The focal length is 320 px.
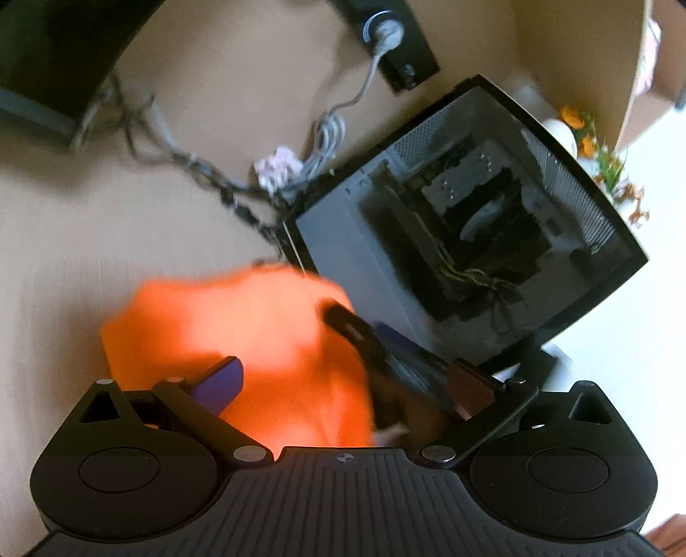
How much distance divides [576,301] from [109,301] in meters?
0.43

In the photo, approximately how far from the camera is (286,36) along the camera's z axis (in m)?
0.29

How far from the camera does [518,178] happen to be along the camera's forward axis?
34.3 centimetres

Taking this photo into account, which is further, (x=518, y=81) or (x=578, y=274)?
(x=518, y=81)

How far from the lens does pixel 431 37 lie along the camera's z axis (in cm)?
34.6

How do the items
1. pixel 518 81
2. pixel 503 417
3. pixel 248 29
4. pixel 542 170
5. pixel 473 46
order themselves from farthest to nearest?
1. pixel 518 81
2. pixel 473 46
3. pixel 542 170
4. pixel 248 29
5. pixel 503 417

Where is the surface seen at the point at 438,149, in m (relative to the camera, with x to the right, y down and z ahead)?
(0.132, -0.185, 0.400)

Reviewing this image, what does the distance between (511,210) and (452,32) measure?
28.8 cm

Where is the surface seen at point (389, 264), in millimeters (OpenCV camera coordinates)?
(61, -27, 414)

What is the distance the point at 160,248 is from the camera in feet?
0.89

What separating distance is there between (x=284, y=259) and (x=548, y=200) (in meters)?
0.36

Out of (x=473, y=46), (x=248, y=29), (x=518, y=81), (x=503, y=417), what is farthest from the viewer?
(x=518, y=81)

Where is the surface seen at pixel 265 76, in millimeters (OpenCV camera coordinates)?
(-94, -259, 333)

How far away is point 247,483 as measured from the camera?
5.2cm

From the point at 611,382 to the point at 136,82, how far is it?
75.2 cm

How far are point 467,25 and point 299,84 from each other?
0.28 metres

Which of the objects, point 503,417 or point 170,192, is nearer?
point 503,417

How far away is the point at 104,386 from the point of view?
7.7 cm

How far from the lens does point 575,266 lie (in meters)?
0.29

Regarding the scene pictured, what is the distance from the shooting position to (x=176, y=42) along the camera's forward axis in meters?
0.24

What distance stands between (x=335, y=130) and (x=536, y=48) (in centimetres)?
39.7

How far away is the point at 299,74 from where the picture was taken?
35.0cm

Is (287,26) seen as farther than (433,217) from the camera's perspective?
No
